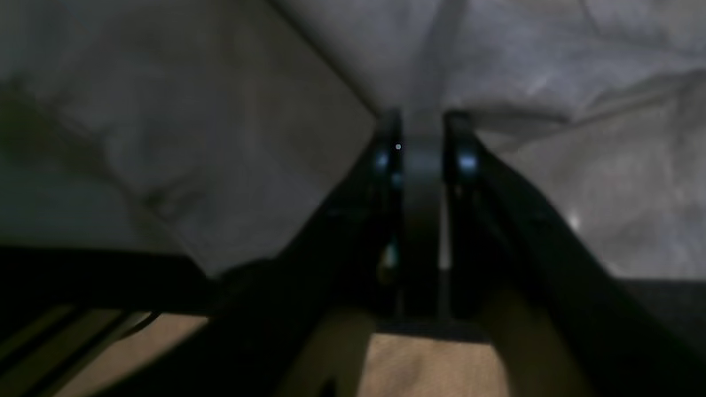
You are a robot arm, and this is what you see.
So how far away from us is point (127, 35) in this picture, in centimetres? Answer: About 15.1cm
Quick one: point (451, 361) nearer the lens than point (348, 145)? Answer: Nope
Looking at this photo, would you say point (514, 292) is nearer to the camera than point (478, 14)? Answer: Yep
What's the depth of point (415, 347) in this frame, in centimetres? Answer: About 100.6cm
